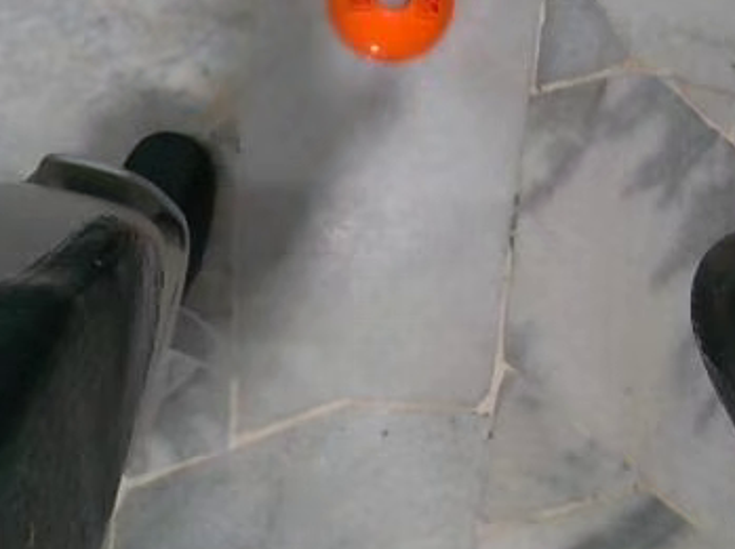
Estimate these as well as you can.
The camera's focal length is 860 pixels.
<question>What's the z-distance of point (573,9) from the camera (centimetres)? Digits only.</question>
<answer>61.2</answer>
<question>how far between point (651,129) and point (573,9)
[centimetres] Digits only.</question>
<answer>10.8</answer>
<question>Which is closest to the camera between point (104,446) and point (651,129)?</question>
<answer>point (104,446)</answer>
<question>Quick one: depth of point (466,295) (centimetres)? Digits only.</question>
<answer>64.2</answer>
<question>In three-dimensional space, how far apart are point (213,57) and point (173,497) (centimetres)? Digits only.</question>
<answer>32.6</answer>
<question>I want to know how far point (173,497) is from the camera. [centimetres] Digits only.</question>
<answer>64.4</answer>
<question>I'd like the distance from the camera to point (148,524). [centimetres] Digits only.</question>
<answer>64.5</answer>
